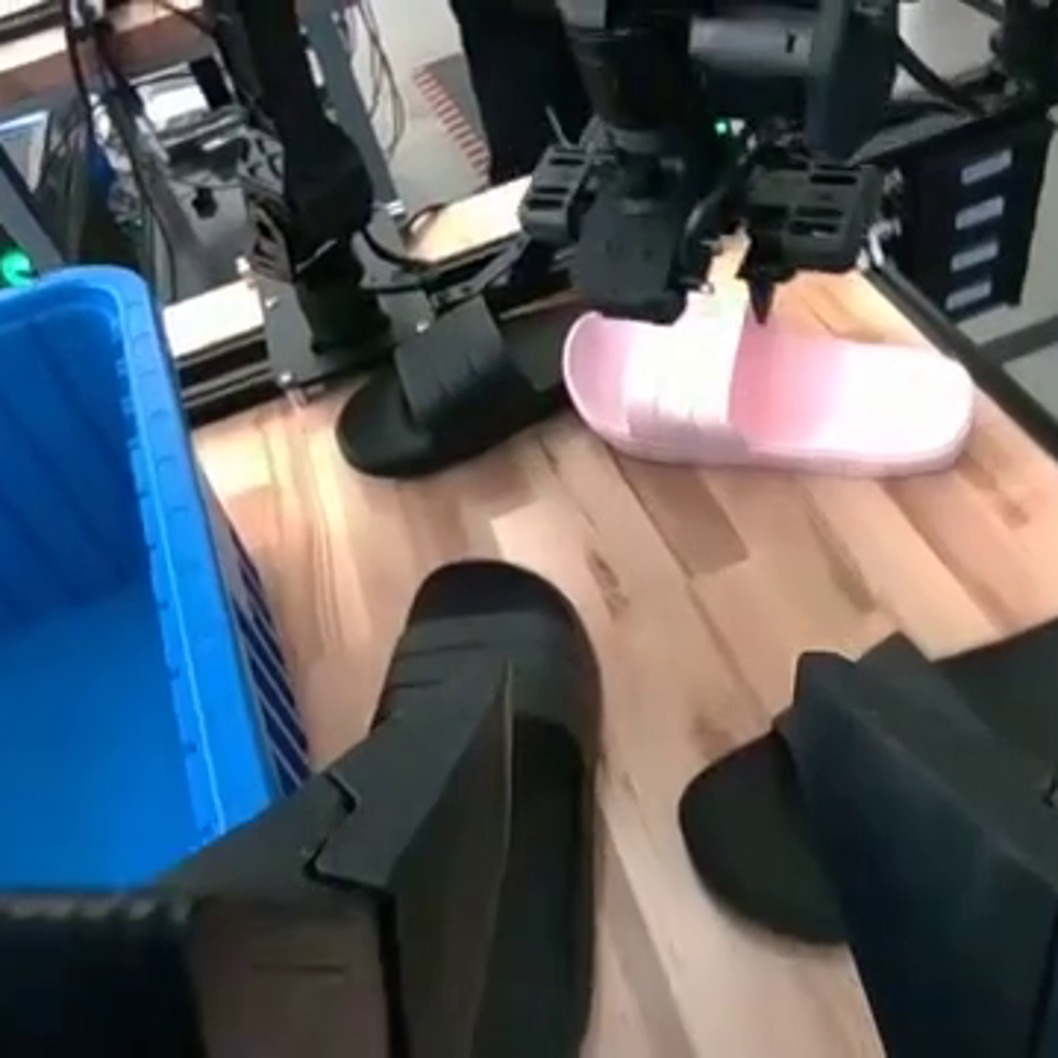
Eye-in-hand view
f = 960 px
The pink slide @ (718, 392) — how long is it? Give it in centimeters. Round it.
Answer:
About 24 cm.
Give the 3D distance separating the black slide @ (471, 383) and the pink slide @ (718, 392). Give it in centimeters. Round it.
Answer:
Just about 16 cm.
